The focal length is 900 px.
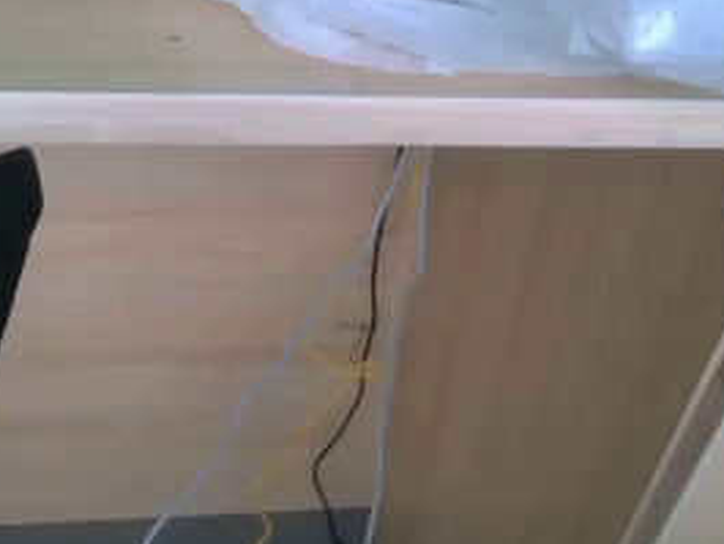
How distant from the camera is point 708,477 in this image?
445 mm

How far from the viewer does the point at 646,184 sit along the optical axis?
463mm

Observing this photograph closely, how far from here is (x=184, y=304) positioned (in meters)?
0.912

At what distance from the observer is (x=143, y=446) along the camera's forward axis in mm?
1059

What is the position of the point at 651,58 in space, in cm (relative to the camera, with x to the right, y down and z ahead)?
(7.8, -5.8, 24.3)

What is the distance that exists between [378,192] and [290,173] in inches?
3.38

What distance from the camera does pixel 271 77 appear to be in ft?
0.940

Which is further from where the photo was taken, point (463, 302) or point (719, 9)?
point (463, 302)

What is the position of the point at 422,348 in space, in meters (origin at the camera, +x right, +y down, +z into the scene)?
(0.052, 0.072, 0.863)

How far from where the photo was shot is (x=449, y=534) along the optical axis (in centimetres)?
82.0

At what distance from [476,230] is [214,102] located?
17.63 inches

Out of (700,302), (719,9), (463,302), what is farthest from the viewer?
(463,302)

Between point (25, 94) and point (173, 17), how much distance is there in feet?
0.217

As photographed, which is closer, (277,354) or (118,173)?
(118,173)

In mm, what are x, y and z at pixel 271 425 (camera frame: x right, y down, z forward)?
(-110, 176, 1042)

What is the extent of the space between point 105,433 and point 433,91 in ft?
2.798

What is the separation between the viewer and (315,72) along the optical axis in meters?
0.290

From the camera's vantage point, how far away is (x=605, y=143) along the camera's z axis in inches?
12.00

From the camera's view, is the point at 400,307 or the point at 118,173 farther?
the point at 400,307

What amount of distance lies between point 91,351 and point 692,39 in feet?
2.675

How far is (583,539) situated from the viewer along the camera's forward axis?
557 millimetres

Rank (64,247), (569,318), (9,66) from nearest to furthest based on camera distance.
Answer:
(9,66) < (569,318) < (64,247)

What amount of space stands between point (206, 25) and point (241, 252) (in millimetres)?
575
